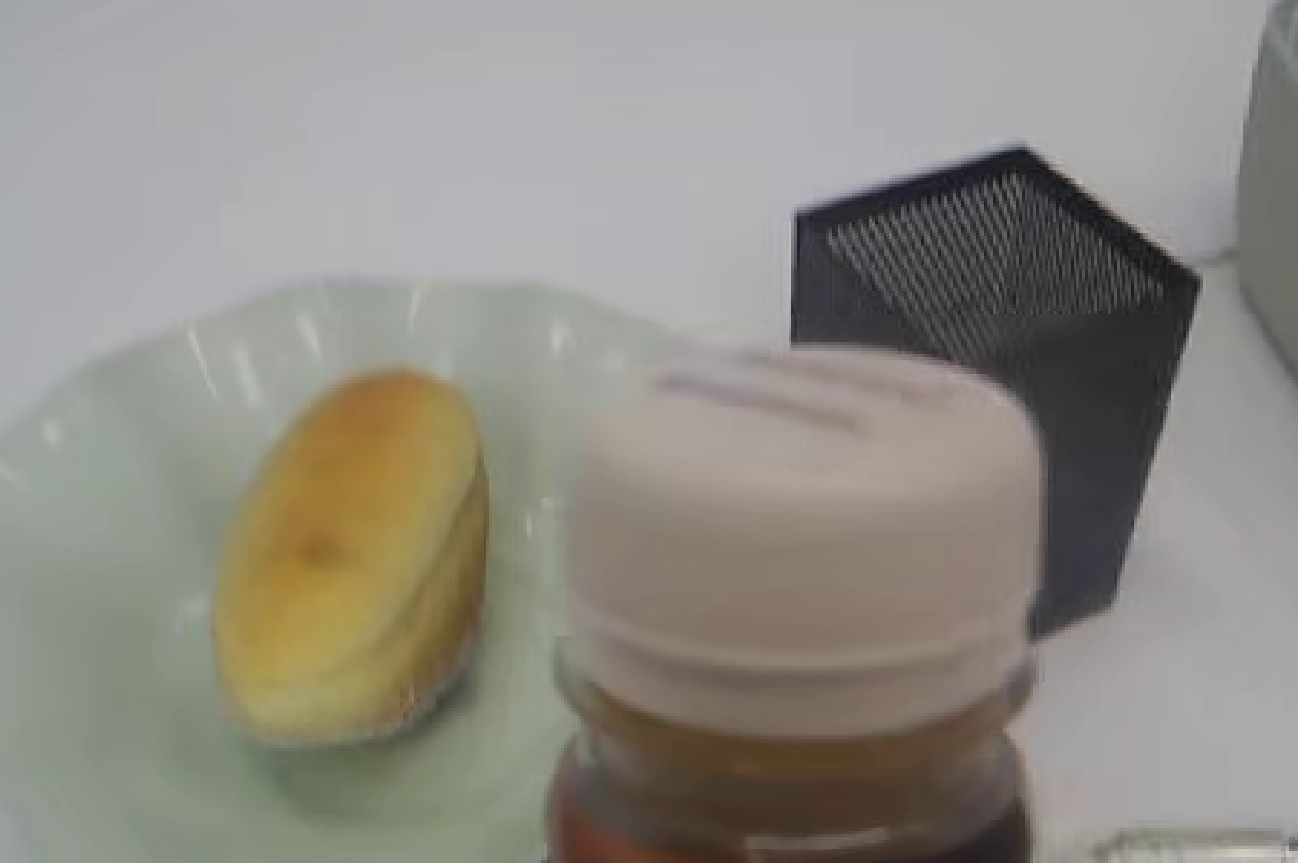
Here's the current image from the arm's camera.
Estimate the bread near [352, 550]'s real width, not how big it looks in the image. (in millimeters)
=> About 64 mm across.
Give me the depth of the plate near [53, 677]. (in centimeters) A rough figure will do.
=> Looks like 34 cm.
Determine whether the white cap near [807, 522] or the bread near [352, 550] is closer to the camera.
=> The white cap is nearer.
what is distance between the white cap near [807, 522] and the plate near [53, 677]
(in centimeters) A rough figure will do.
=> It comes to 32 cm.
